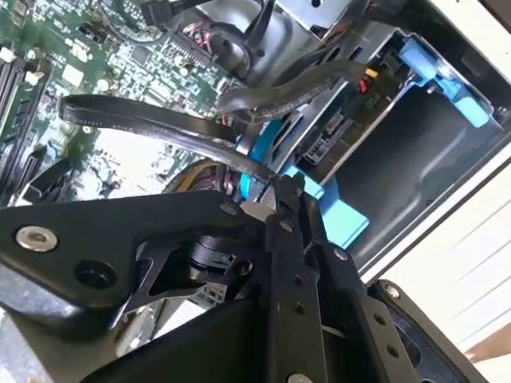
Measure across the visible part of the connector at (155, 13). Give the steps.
Actual span ≈ 1.9 cm
Edges: (142, 17), (171, 9)
Span in the image = √((171 - 142)² + (17 - 9)²) = 30 px
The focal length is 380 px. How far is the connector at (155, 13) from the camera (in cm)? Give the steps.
Distance from the camera = focal length × actual span / span in the image = 380 × 1.9 / 30 = 24.1 cm
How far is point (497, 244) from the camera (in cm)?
38.5
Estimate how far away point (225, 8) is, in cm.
27.4
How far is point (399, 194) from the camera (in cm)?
21.7
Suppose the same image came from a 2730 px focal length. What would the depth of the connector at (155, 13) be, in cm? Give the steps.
Distance from the camera = focal length × actual span / span in the image = 2730 × 1.9 / 30 = 172.9 cm
